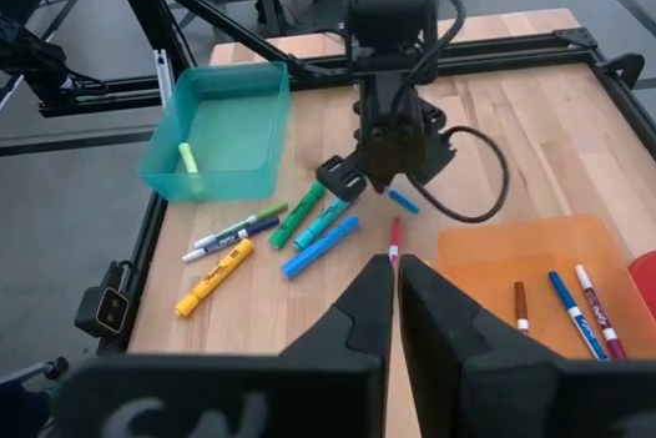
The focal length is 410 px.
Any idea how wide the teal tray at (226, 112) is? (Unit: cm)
The teal tray at (226, 112): about 20.0 centimeters.

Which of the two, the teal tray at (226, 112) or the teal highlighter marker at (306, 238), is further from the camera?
The teal tray is further.

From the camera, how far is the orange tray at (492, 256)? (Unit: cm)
I'd estimate 49.8 centimeters.

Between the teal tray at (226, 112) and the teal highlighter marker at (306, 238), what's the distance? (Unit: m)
They're about 0.335 meters apart.

